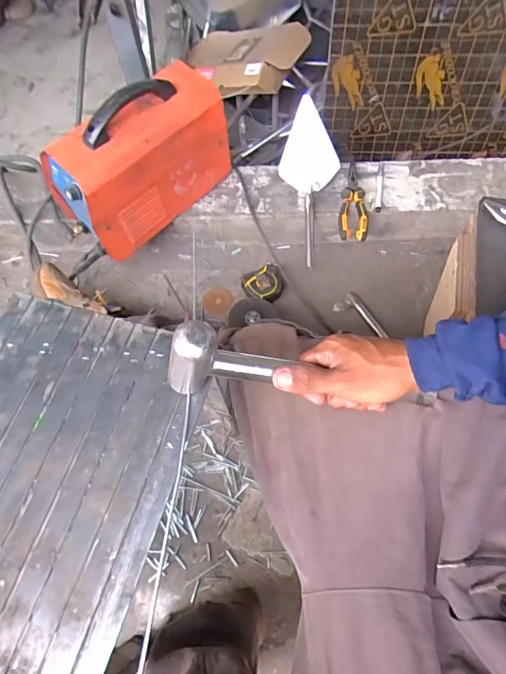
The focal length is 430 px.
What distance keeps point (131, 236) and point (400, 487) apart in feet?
2.167

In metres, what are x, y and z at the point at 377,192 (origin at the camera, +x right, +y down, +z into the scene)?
(0.262, -0.303, 0.894)

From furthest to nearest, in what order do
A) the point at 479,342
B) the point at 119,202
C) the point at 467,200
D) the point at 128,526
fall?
the point at 467,200 → the point at 119,202 → the point at 128,526 → the point at 479,342

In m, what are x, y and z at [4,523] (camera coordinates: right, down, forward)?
(-0.226, 0.170, 0.386)

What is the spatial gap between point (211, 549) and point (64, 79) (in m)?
1.818

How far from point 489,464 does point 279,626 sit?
497 mm

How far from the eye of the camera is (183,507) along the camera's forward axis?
0.752m

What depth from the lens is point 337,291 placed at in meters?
0.917

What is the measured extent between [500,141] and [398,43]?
339 millimetres

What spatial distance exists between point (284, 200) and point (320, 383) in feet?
2.039

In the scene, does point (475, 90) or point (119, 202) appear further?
point (475, 90)

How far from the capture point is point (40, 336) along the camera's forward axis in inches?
18.23

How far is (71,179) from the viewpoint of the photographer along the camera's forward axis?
710 millimetres

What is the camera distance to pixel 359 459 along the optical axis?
0.402 m

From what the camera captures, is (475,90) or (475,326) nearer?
(475,326)

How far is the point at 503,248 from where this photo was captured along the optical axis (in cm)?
58.7

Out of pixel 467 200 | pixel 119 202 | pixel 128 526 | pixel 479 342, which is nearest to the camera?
pixel 479 342

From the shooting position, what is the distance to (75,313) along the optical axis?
476mm

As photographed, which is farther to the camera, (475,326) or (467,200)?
(467,200)

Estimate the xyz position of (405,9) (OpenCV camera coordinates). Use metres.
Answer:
(0.281, -0.602, 0.781)

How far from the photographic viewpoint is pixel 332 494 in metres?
0.385

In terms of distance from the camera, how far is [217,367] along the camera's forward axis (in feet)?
1.269

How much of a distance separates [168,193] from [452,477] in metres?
0.689
